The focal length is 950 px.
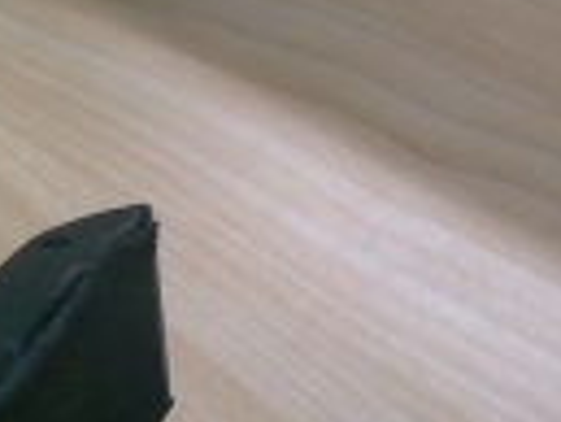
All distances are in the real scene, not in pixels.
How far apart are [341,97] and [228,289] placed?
6.1 cm

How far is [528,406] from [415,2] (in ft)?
0.414

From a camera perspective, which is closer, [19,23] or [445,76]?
[445,76]

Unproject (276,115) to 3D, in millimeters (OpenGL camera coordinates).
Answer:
(0, 24, -241)

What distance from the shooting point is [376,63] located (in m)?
0.246

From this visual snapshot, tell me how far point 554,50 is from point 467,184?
0.169 feet

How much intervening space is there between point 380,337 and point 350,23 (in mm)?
99

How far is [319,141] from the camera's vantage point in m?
0.232

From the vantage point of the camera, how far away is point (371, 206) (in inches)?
8.54

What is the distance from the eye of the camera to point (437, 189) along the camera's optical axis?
217mm

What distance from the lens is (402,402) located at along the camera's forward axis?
0.185 metres

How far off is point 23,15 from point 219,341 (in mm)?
128

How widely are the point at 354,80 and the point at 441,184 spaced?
0.138 ft

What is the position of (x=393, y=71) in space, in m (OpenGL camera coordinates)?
(0.030, 0.036, -0.244)

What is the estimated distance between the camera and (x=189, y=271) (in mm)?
214

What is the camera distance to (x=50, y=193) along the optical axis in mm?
235

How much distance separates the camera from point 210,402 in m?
0.193

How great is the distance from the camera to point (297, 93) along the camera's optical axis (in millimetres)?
244

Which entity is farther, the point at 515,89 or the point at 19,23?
the point at 19,23

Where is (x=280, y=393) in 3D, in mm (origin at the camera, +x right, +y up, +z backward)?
(1, -36, -191)
